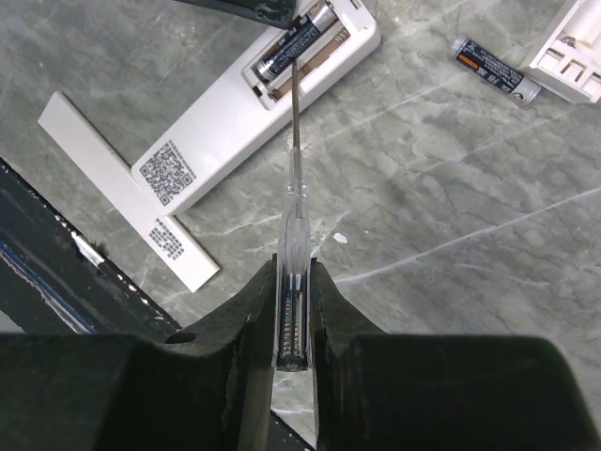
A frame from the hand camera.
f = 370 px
Estimate, in the real 3D scene, the distance from the point at (297,51) to the point at (55,222). In cm, please.
21.7 cm

Depth reading at the point at (208,297)? In cm, please.
24.9 cm or so.

How far does the point at (117,295) sit from the point at (391,217)? In cm, please.
About 20.5 cm.

Estimate the distance from the camera to the point at (391,217). In cm, please.
Roughly 19.9 cm.

Is the point at (297,51) in excess of 7.3 cm from the lens?
Yep

Going by depth from the camera, is the point at (55,222) the nearer one relative to the point at (364,243)?
Nope

